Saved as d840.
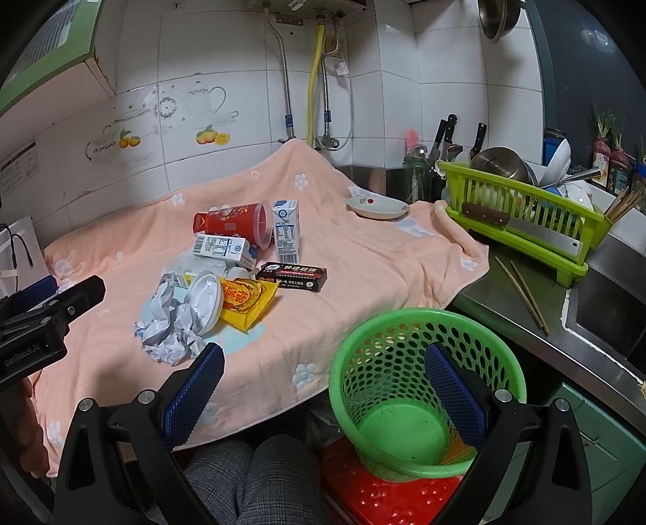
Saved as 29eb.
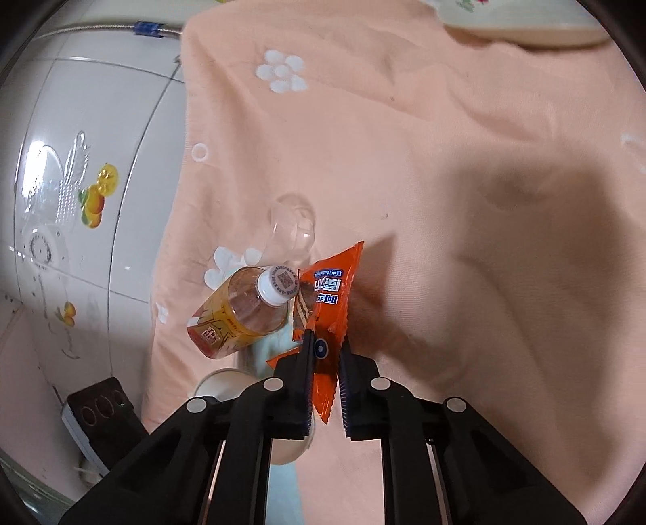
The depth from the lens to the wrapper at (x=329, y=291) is 12.6 cm.
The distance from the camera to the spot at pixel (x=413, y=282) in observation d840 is 39.5 cm.
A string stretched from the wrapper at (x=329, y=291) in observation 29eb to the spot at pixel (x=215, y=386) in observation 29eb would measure 11.9 cm.
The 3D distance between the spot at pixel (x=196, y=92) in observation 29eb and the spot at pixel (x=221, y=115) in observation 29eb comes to 4.6 cm.
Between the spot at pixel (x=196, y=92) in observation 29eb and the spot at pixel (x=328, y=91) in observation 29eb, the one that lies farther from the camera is the spot at pixel (x=196, y=92) in observation 29eb.
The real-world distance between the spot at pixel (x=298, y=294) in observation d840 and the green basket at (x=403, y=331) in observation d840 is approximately 18.5 cm.
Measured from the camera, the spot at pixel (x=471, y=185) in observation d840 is 46.4 cm away.
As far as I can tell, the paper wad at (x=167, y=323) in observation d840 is 26.5 cm from the camera.
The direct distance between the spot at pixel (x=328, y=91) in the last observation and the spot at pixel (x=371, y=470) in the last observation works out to 25.8 cm.
